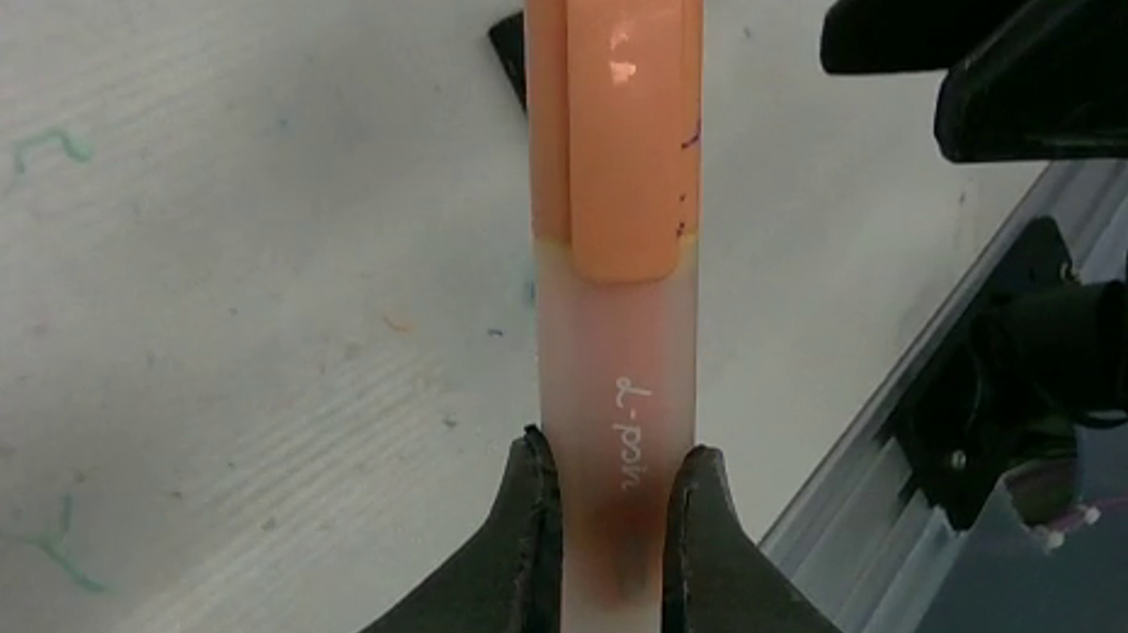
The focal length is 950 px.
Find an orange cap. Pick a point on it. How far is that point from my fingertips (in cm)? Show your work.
Where the fingertips would meet: pixel (646, 462), depth: about 14.8 cm
Orange cap: pixel (612, 8), depth: about 11.4 cm
Ahead = object depth - fingertip depth = 11.4 - 14.8 = -3.4 cm
Right of the fingertips: about -0.2 cm
Down from the fingertips: about -6.0 cm
Distance = sqrt(ahead^2 + right^2 + down^2) = sqrt((-3.4)^2 + (-0.2)^2 + (-6.0)^2) = 6.9 cm
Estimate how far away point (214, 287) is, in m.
0.238
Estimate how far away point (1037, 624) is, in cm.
48.5
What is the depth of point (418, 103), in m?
0.285
